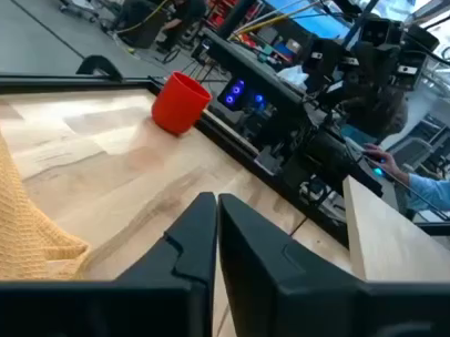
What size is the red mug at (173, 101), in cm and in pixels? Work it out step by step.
True span ≈ 8.4 cm
Endpoints: (159, 92), (199, 117)
Span in pixels = √((199 - 159)² + (117 - 92)²) = 47 px
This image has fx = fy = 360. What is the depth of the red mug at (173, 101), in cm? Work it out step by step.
Distance from the camera = focal length × true span / span in pixels = 360 × 8.4 / 47 = 64.3 cm
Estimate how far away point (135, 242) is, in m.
0.360
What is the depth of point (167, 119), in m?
0.643
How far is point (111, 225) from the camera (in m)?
0.360
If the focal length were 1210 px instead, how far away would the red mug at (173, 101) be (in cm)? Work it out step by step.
Distance from the camera = focal length × true span / span in pixels = 1210 × 8.4 / 47 = 216.3 cm
